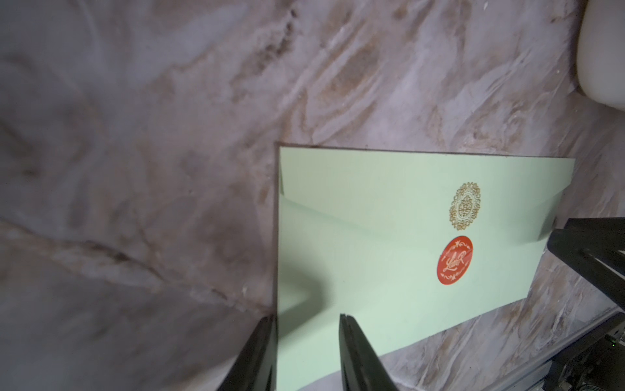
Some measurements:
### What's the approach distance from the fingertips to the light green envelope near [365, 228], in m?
0.024 meters

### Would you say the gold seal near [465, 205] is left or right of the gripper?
right

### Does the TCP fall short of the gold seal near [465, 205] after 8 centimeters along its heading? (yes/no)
no

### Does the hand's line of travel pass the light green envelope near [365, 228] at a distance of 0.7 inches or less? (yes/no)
no

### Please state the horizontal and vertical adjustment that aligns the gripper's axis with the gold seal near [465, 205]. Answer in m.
right by 0.091 meters / up by 0.029 meters

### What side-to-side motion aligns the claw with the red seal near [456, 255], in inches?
right by 3.6 inches

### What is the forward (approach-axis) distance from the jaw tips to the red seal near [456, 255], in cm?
4.4 centimeters

